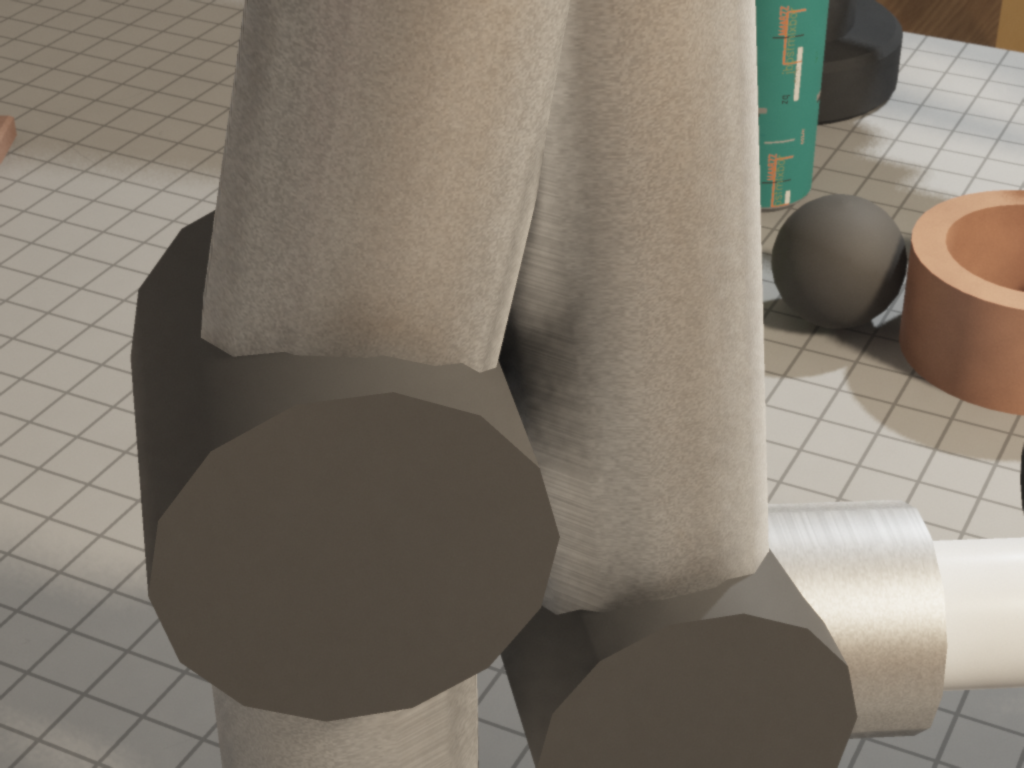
**Depth of the ball seen at (x=839, y=261) from the viewer? No need to be exact.**
Approximately 75cm.

**farther from camera: the surface at (x=104, y=69) or the surface at (x=676, y=58)?**
The surface at (x=104, y=69).

**how far away is the surface at (x=872, y=122) from the camera in this shot
No need to be exact.**
Approximately 96cm.

**In terms of distance to the camera, which is greater: the surface at (x=703, y=585) or the surface at (x=981, y=246)?**
The surface at (x=981, y=246).

